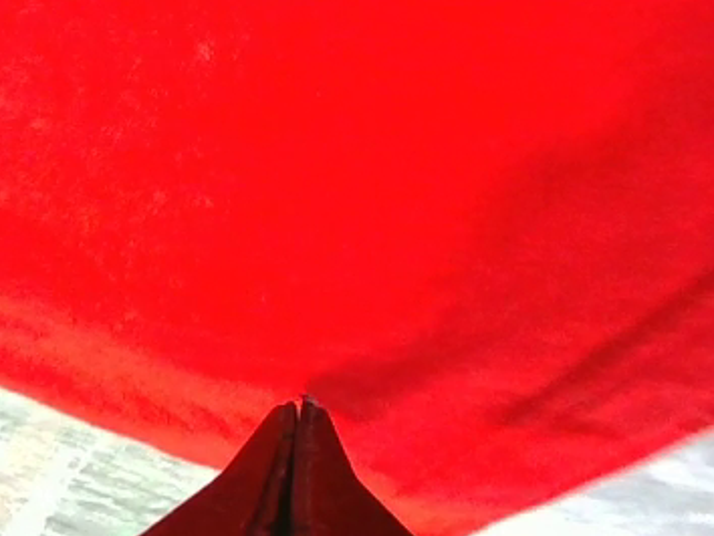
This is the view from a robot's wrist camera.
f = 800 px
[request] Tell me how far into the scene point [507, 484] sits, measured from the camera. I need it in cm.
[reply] 17.1 centimetres
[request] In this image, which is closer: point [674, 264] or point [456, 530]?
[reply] point [674, 264]
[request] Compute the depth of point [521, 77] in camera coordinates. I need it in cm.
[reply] 9.3 centimetres
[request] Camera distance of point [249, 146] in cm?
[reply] 10.6 centimetres
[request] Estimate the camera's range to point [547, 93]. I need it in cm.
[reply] 9.5 centimetres
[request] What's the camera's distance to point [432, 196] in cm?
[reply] 11.0 centimetres
